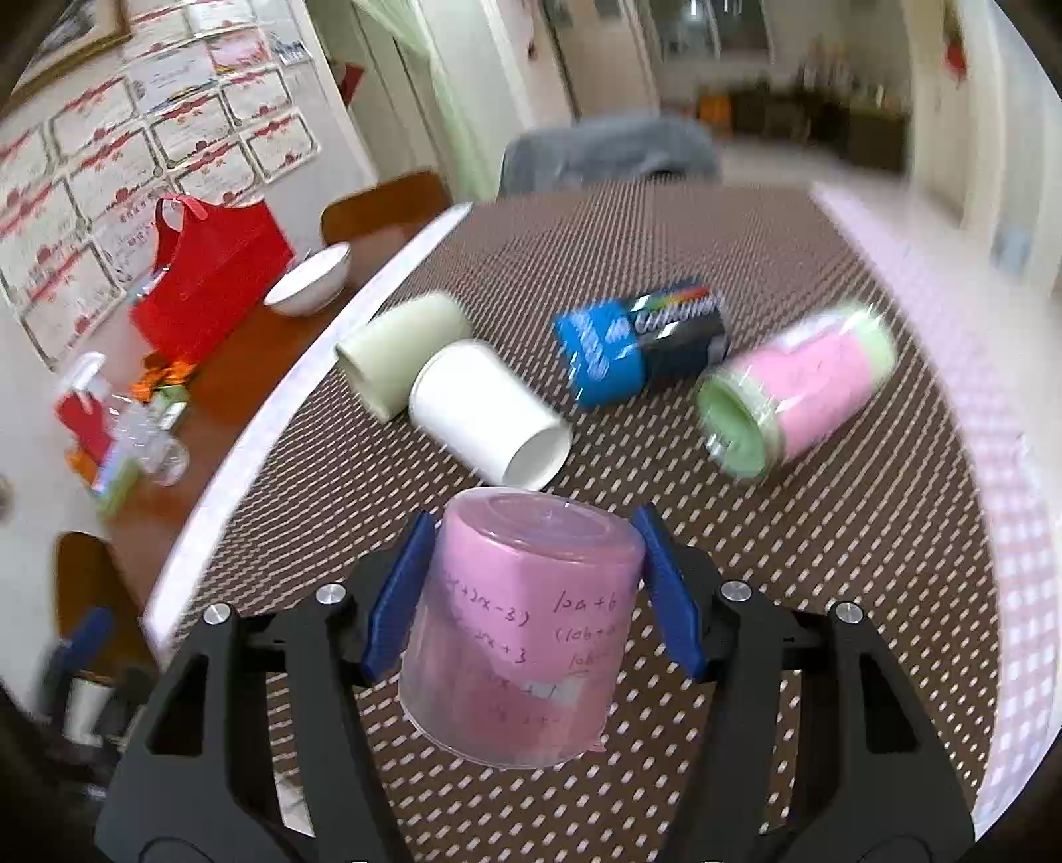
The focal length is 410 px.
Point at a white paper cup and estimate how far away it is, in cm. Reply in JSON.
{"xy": [466, 397], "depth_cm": 23.6}
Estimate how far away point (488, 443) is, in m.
0.223
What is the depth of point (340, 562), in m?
0.245
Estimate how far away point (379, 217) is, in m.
0.906
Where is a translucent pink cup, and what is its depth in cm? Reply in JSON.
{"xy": [514, 654], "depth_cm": 8.0}
